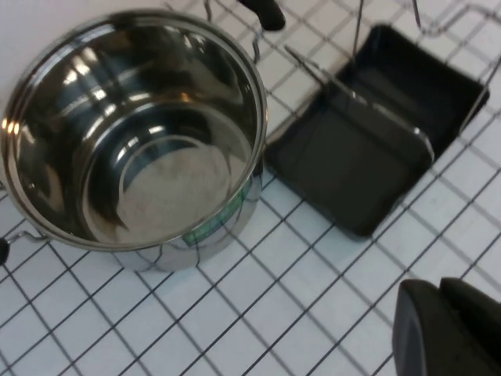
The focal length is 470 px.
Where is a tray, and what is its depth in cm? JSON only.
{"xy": [344, 173], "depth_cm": 51.3}
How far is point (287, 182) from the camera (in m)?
0.508
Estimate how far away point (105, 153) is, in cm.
54.2
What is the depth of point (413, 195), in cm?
49.7
